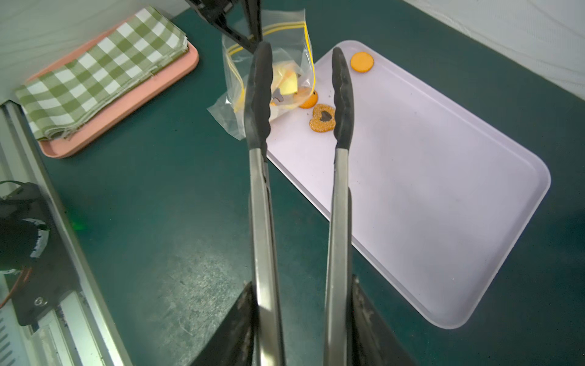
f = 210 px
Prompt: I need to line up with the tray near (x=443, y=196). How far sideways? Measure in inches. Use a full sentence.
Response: To line the gripper up with the tray near (x=443, y=196), it needs to move 8.1 inches right.

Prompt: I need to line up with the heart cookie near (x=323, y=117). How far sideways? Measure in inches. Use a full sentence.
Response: To line the gripper up with the heart cookie near (x=323, y=117), it needs to move 1.4 inches right.

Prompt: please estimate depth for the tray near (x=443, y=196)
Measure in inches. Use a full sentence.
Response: The camera sees the tray near (x=443, y=196) at a depth of 11.7 inches.

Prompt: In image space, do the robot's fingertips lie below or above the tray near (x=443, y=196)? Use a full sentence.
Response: In the image, the robot's fingertips are below the tray near (x=443, y=196).

